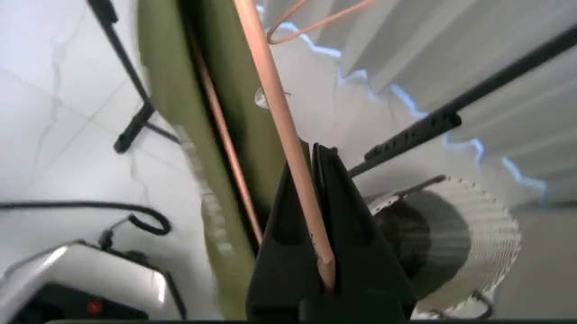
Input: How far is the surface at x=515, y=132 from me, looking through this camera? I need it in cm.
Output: 114.9
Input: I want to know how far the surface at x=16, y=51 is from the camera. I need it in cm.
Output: 104.6
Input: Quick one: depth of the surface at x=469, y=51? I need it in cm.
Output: 99.0
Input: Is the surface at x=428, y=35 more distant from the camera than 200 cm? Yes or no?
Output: No
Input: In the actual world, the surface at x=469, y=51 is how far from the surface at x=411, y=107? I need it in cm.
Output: 38.1
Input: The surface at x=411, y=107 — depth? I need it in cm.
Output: 134.6
